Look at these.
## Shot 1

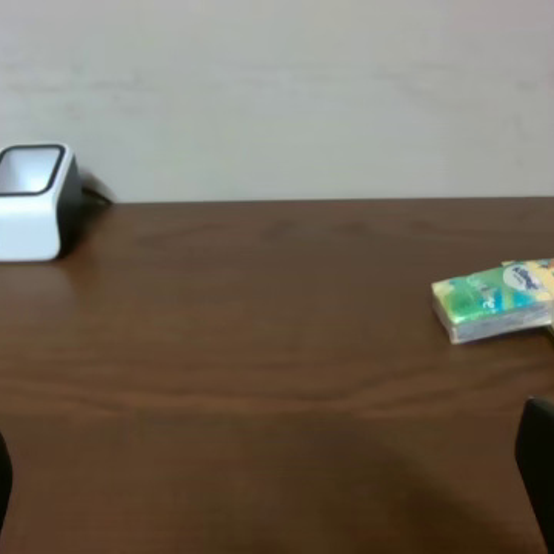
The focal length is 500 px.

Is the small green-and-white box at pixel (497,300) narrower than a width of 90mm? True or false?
True.
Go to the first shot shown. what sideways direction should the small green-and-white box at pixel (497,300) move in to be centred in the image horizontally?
Left.
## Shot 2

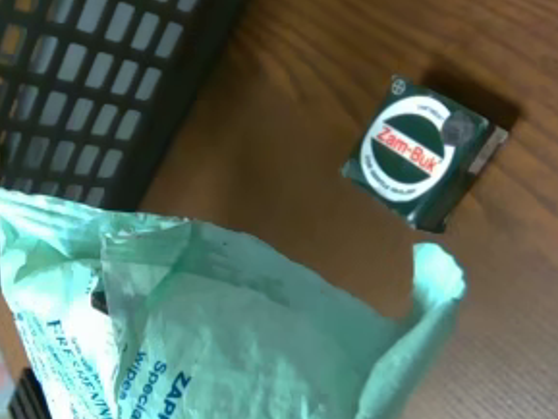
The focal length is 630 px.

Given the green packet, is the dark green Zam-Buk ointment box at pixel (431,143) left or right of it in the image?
Right.
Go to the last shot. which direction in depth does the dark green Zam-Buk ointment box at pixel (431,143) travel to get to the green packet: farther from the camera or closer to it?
Closer.
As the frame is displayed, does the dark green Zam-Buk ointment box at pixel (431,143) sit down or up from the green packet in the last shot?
Up.
